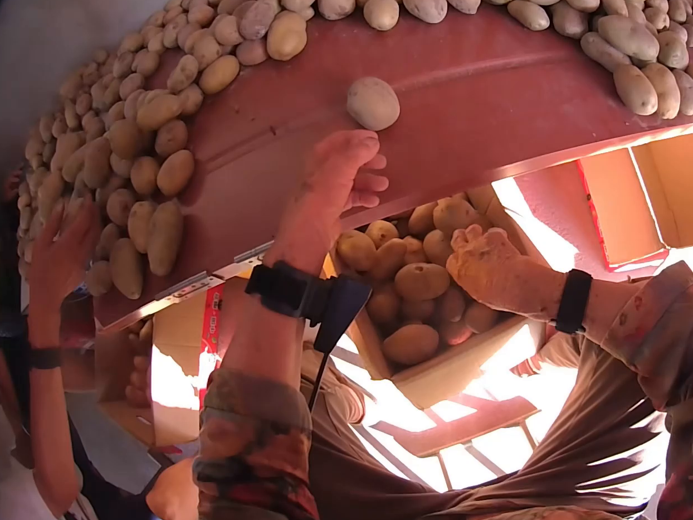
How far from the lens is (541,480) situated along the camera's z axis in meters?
0.280

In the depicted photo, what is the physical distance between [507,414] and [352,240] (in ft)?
1.652

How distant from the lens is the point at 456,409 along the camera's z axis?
25.76 inches

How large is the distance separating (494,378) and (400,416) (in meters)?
0.217

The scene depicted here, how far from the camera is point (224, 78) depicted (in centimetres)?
44.2

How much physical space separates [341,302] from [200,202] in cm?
27.9

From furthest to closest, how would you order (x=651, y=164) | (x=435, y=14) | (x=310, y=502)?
(x=651, y=164) > (x=435, y=14) > (x=310, y=502)

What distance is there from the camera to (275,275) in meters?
0.252

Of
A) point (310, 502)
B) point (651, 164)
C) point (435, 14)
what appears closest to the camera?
point (310, 502)

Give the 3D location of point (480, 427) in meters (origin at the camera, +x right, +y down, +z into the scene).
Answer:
(0.268, 0.366, 0.637)

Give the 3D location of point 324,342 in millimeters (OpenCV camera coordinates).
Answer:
(-20, 67, 278)

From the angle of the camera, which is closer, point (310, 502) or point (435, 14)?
point (310, 502)

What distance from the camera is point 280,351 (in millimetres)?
252

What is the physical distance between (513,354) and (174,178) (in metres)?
0.674

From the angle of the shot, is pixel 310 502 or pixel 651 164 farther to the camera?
pixel 651 164

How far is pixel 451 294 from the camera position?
0.512m

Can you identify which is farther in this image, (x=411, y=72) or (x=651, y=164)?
(x=651, y=164)

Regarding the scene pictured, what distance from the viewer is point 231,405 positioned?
0.748ft

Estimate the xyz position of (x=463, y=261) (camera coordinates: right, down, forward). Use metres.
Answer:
(0.128, 0.002, 0.362)

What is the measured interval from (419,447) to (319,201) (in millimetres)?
612

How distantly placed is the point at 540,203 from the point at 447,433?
56.1 cm

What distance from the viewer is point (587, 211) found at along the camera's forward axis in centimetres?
64.6

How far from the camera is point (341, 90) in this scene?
1.345ft
